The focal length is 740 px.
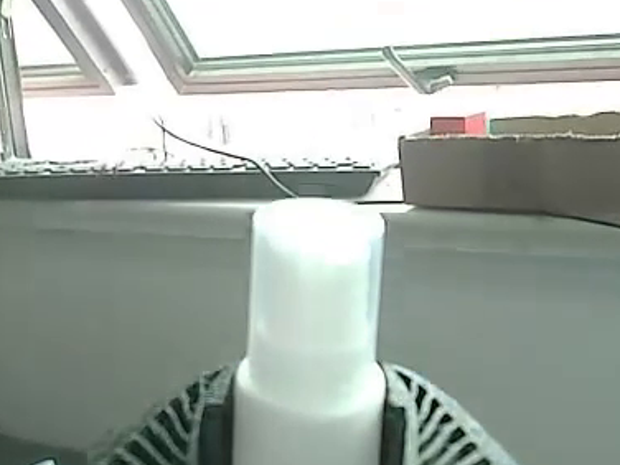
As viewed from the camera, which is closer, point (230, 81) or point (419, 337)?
point (419, 337)

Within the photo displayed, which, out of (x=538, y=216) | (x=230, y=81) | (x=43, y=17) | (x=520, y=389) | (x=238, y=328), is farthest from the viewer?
(x=43, y=17)

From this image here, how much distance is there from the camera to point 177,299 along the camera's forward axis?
663 millimetres

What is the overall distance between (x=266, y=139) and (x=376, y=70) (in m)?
0.212

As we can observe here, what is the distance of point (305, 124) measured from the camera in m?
1.032

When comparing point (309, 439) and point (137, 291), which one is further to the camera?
point (137, 291)

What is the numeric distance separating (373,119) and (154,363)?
0.459 meters

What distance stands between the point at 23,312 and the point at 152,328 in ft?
0.505

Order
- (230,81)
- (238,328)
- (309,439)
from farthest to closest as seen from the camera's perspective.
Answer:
(230,81), (238,328), (309,439)

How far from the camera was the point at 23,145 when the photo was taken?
3.123 ft

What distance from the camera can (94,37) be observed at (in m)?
1.115

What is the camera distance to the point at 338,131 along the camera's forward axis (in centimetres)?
101.4

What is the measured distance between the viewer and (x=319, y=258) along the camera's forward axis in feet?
0.354

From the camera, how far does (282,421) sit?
112 mm

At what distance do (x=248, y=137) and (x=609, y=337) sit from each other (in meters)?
0.680

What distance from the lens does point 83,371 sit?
737 mm

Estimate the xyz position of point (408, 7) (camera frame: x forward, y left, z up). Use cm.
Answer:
(89.0, -11.8, 27.0)

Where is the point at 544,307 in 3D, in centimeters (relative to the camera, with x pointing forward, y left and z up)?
(52.1, -16.7, -5.3)

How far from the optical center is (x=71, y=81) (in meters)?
1.183

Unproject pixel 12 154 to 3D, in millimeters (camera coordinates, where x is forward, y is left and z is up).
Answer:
(942, 368, 97)

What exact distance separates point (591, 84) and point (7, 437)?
754 mm

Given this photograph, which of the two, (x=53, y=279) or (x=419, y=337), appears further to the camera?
(x=53, y=279)

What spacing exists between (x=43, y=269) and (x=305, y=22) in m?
0.456
